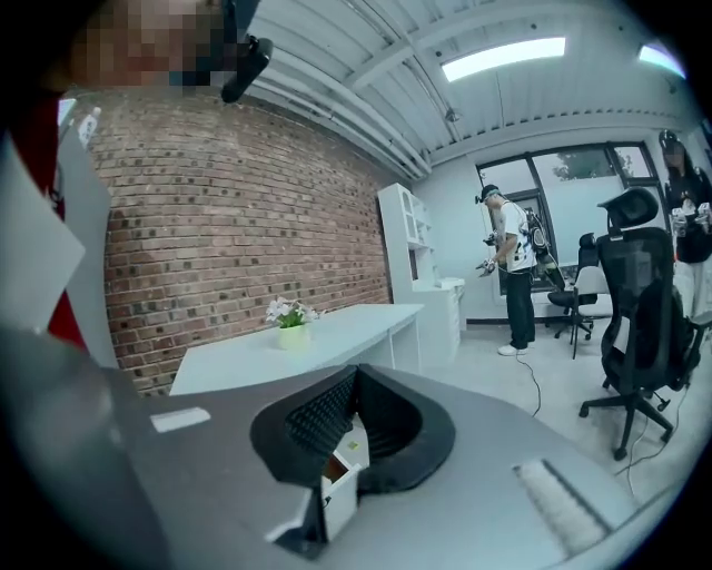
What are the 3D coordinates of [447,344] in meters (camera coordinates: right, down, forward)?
(0.841, 0.589, 1.425)

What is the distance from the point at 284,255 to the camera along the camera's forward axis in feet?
3.296

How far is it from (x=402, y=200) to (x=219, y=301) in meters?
1.728

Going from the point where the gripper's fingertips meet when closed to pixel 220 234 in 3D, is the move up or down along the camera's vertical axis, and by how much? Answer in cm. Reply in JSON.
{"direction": "up", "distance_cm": 31.0}

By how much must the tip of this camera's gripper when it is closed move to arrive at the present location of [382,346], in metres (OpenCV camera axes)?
(0.124, 0.269, 0.695)

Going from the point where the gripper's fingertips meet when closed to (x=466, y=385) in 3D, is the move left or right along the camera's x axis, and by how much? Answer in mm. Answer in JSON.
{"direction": "right", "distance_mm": 852}

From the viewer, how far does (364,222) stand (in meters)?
1.625

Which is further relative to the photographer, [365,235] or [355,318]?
[365,235]

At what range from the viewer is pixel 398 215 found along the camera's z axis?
5.294ft

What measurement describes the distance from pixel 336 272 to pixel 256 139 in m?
1.155

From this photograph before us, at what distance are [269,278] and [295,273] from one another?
0.572 feet

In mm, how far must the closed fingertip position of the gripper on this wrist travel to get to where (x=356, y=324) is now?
730

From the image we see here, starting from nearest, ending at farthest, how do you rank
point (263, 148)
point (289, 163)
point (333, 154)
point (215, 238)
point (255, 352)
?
point (255, 352) → point (215, 238) → point (263, 148) → point (289, 163) → point (333, 154)

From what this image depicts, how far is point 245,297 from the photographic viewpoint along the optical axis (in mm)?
815

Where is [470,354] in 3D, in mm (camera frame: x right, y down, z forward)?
(1172, 762, 1499)

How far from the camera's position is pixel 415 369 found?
1.040 m

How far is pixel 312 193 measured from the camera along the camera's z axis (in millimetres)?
1187

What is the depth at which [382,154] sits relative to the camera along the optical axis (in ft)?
6.017

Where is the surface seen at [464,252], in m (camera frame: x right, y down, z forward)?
(1.597, -0.455, 2.272)

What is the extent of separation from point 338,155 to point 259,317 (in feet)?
5.298

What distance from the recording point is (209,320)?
666mm

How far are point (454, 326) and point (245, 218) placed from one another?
192.2 centimetres

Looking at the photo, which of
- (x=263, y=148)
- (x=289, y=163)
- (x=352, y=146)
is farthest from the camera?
(x=352, y=146)

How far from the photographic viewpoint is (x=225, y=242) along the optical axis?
749 mm

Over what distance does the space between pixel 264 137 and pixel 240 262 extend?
93.5 centimetres

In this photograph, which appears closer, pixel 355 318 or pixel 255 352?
pixel 255 352
